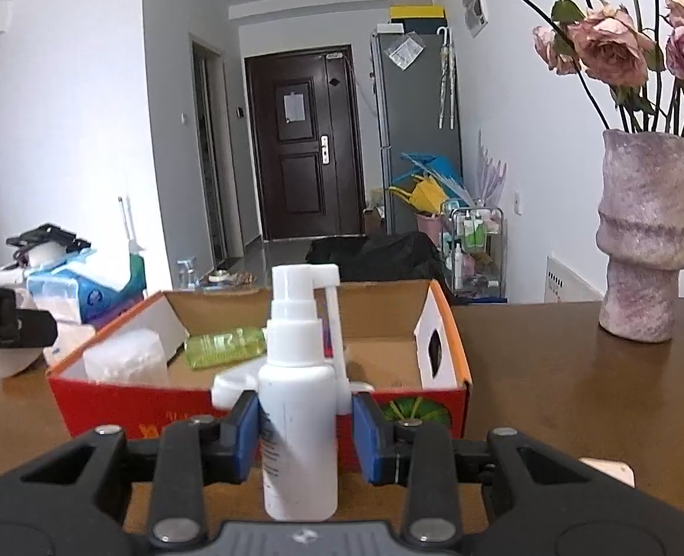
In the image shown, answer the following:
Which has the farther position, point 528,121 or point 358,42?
point 358,42

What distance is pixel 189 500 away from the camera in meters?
0.060

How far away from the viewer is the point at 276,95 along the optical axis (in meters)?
4.480

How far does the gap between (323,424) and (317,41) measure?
487.4 cm

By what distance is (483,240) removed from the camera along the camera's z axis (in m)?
1.853

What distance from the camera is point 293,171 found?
471.4 centimetres

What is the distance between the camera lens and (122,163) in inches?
100.70

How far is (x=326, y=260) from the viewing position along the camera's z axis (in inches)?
61.38

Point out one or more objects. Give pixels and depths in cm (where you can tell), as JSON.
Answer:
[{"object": "white spray bottle", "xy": [299, 427], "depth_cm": 13.2}, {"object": "clear plastic tub", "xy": [126, 360]}, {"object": "box", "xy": [100, 392], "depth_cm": 28.8}, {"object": "white plug", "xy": [610, 468]}]

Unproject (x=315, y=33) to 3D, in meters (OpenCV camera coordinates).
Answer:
(-0.238, -2.662, 4.205)

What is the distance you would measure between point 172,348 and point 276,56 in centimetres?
464.0

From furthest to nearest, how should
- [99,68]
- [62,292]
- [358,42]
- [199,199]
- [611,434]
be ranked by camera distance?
1. [358,42]
2. [199,199]
3. [99,68]
4. [62,292]
5. [611,434]

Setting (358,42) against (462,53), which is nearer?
(462,53)

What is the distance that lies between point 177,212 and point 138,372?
288.0 cm

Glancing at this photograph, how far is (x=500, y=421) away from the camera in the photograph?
33.3cm

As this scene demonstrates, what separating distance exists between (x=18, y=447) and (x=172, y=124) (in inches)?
117.58

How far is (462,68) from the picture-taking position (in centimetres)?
250.9

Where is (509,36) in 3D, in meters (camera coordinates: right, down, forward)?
(0.711, -1.002, 1.518)
